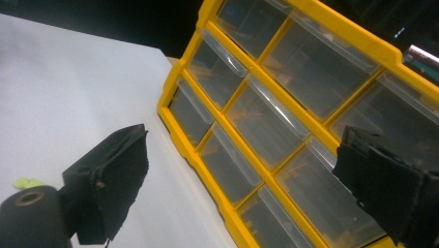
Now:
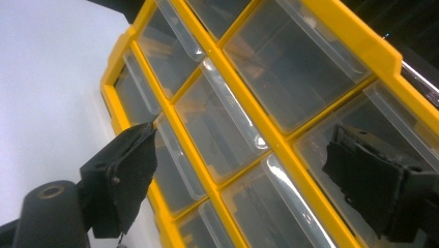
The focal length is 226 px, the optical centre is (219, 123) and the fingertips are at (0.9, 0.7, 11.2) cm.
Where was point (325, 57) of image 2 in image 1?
[344, 59]
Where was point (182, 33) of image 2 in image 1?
[227, 57]
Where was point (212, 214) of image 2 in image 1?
[270, 196]
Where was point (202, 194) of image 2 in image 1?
[259, 181]
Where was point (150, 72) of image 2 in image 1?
[201, 91]
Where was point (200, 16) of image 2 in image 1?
[239, 43]
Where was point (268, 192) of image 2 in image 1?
[316, 169]
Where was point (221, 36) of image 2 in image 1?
[259, 56]
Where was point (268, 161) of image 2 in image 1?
[311, 143]
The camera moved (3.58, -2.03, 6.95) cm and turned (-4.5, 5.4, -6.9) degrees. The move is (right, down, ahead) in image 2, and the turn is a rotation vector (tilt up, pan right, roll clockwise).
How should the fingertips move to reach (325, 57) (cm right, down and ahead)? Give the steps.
Same point in image 1: (344, 59)
Lens distortion: small
With the camera's turn undone = (344, 59) rotated by (4.5, -5.4, 6.9) degrees = (327, 57)
Shift in x = 327 - 325 = 2 px, too small to triangulate
Depth by eye ≈ 17.5 cm
Right of the camera = (x - centre x) · depth / focal length = (325 - 219) · 17.5 / 226 = 8.2 cm
Down from the camera = (y - centre y) · depth / focal length = (57 - 123) · 17.5 / 226 = -5.1 cm
Offset = (right, down, depth) - fingertips = (8.2, -5.1, 17.5) - (0.9, 0.7, 11.2) = (7.3, -5.8, 6.3) cm
Would the fingertips close on that exact spot? no
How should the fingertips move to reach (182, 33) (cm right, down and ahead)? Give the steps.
Same point in image 1: (227, 57)
Lens distortion: small
With the camera's turn undone = (227, 57) rotated by (4.5, -5.4, 6.9) degrees = (215, 38)
Shift in x = 215 - 182 = 33 px
Pixels from centre = 215 - 219 = -4 px
Depth = (focal length · move right - pixels from centre · move ahead) / shift = (226 · 3.58 - (-4) · 6.95) / 33 = (809.08 - (-27.8)) / 33 = 836.88 / 33 = 25.4 cm
Right of the camera = (x - centre x) · depth / focal length = (182 - 219) · 25.4 / 226 = -4.2 cm
Down from the camera = (y - centre y) · depth / focal length = (33 - 123) · 25.4 / 226 = -10.1 cm
Offset = (right, down, depth) - fingertips = (-4.2, -10.1, 25.4) - (0.9, 0.7, 11.2) = (-5.1, -10.8, 14.2) cm
Would the fingertips close on that exact spot? no
